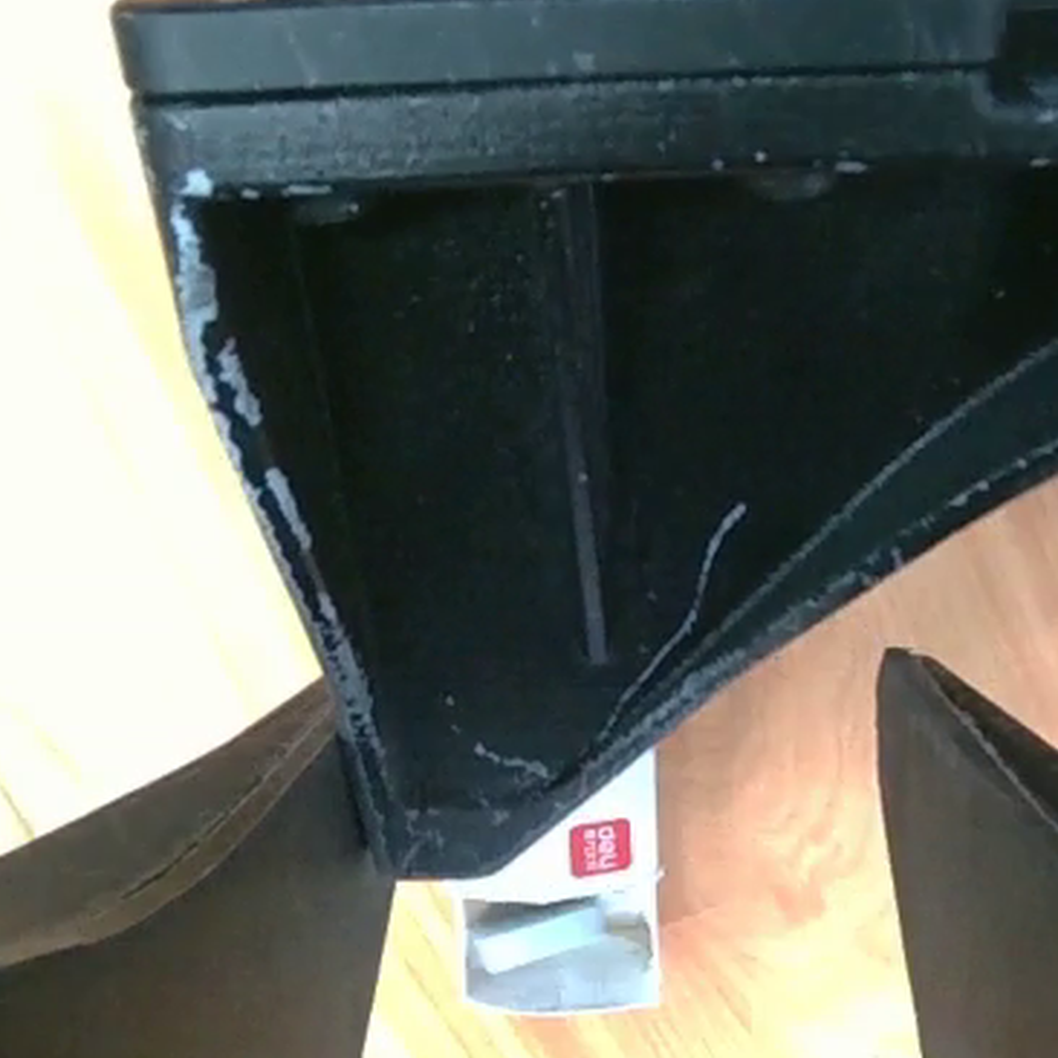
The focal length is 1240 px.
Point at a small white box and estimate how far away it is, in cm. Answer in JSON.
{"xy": [562, 914], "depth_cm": 17.1}
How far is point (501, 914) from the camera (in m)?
0.17
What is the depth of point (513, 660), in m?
0.10
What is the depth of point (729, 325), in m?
0.09
